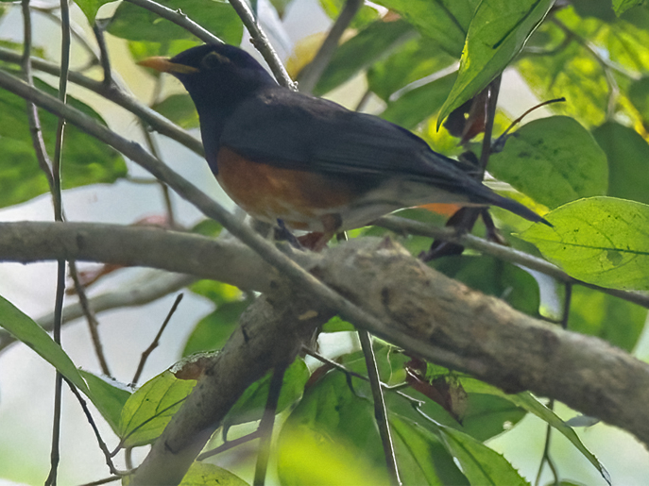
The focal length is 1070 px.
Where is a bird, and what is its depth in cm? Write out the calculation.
Pixel: (312, 149)
Edges: (142, 64), (542, 220)
Apparent size = √((542 - 142)² + (220 - 64)²) = 429 px
Actual size ≈ 23.0 cm
Depth = focal length · actual size / apparent size = 1070 · 23.0 / 429 = 57.4 cm
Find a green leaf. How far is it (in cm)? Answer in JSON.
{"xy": [625, 245], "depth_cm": 44.8}
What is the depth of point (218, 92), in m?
0.67
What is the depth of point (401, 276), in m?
0.36
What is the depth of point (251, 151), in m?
0.59
